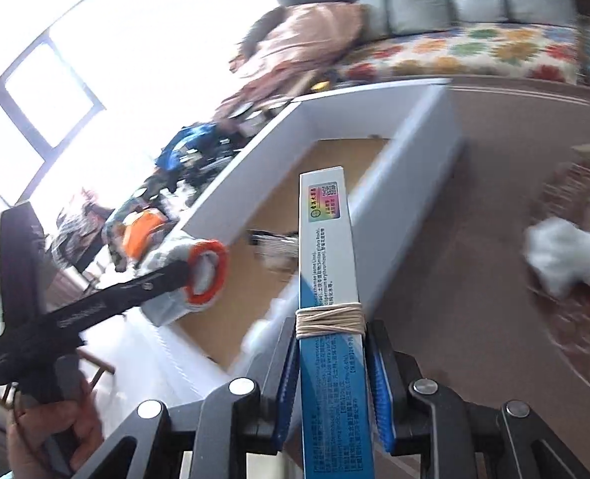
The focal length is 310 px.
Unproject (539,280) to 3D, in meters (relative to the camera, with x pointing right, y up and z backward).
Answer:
(0.230, -0.038, -0.222)

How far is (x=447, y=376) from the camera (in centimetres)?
22.5

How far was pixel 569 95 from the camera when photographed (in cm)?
32.6

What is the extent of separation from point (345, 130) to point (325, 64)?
89.7cm

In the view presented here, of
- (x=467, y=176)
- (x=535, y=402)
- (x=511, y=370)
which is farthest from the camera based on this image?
(x=467, y=176)

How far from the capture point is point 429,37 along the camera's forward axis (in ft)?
3.21

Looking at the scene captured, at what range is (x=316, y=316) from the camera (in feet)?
0.35

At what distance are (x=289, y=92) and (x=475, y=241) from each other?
0.94 meters

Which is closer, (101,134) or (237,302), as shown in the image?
(237,302)

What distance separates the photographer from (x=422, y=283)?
299mm

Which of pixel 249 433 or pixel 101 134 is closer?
pixel 249 433

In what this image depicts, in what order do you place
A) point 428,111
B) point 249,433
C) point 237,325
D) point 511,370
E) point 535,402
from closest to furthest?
point 249,433 < point 535,402 < point 511,370 < point 428,111 < point 237,325

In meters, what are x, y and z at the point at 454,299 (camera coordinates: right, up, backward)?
(0.154, -0.059, -0.267)

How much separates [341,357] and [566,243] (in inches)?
9.24

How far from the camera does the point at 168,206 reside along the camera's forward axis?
0.86 meters

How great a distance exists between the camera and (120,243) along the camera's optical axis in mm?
1195

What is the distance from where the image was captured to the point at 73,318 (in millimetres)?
146

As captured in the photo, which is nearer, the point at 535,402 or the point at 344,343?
the point at 344,343

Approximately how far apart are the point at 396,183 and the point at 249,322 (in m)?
0.26

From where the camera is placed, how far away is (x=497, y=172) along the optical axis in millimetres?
329

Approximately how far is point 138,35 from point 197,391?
3.34 meters

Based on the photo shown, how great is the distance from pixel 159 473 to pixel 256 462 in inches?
25.11

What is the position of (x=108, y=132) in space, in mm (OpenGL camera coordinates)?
(-1837, 1031, -2457)
